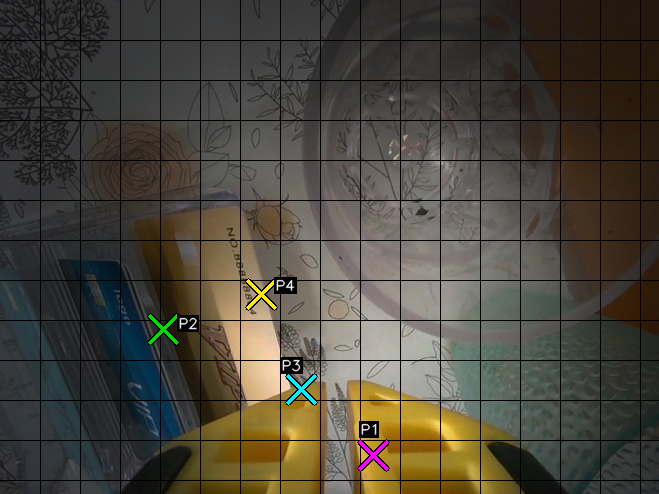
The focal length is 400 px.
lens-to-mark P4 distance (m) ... 0.105
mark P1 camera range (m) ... 0.060
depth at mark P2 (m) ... 0.119
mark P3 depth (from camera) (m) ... 0.084
